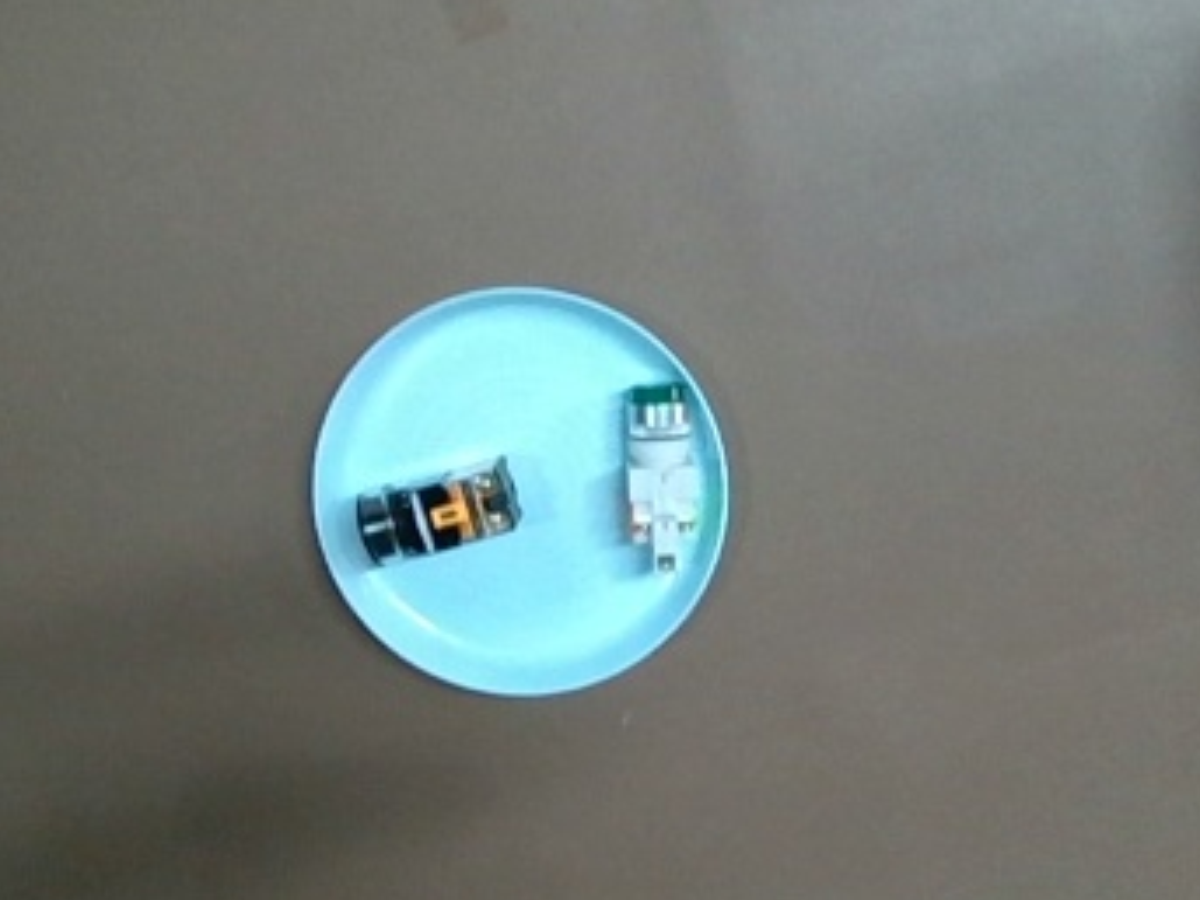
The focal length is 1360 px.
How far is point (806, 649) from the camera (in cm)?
63.1
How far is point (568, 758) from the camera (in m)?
0.64
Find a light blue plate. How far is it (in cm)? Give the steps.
Location: (512, 369)
Edges: (316, 492), (725, 492)
Size in pixels = 725 - 316 = 409 px
Actual size ≈ 18.4 cm
Depth = focal length × actual size / size in pixels = 1360 × 18.4 / 409 = 61.2 cm
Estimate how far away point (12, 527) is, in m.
0.62
